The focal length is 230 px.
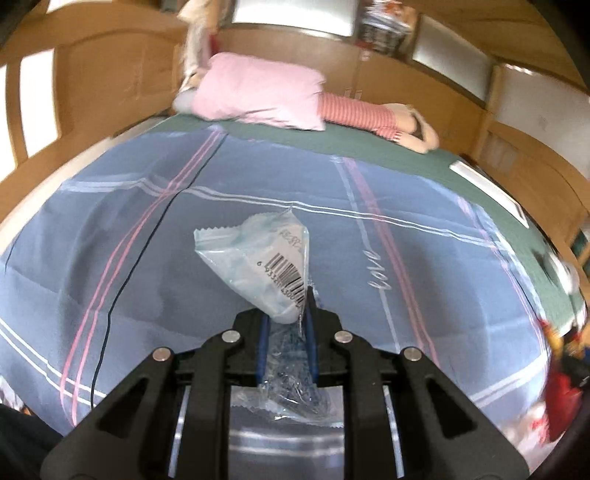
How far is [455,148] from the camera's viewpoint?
122.1 cm

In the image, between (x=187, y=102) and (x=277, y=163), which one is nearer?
(x=277, y=163)

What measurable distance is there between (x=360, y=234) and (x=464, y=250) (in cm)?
23.4

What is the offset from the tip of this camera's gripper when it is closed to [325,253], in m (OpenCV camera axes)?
(0.049, -0.015, 0.147)

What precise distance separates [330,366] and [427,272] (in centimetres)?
28.3

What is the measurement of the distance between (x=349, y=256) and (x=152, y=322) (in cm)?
23.6

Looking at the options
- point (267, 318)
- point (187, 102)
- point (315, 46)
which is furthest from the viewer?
point (315, 46)

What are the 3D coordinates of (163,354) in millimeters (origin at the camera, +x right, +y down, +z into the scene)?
(-42, 40, 61)

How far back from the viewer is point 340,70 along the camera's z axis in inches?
40.07

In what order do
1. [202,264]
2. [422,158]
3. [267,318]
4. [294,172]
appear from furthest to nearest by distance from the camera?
[422,158], [294,172], [202,264], [267,318]

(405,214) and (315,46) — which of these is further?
(315,46)

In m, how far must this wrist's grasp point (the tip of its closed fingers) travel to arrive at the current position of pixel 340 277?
0.136

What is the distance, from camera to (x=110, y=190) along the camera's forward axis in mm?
294

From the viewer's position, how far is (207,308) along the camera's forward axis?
0.195m

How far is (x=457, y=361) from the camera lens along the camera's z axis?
170mm

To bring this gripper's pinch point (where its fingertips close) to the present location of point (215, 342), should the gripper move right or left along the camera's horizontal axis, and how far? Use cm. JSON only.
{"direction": "left", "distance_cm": 2.4}

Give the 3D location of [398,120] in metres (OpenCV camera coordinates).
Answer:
(0.527, -0.549, 0.867)

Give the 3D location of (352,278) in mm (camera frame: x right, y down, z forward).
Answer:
(78, 48, 252)

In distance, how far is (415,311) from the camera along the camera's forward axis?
0.224 meters

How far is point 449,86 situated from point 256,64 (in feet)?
4.146

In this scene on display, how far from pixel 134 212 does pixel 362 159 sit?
56.8 cm

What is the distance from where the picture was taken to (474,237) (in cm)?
37.8

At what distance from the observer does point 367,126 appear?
0.892 m

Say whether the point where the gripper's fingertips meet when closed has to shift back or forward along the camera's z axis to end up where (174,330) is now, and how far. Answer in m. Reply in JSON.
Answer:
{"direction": "forward", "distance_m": 0.040}

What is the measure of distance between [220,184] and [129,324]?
268mm

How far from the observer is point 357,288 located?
24.1 centimetres

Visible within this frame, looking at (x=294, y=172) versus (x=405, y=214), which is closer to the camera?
(x=405, y=214)
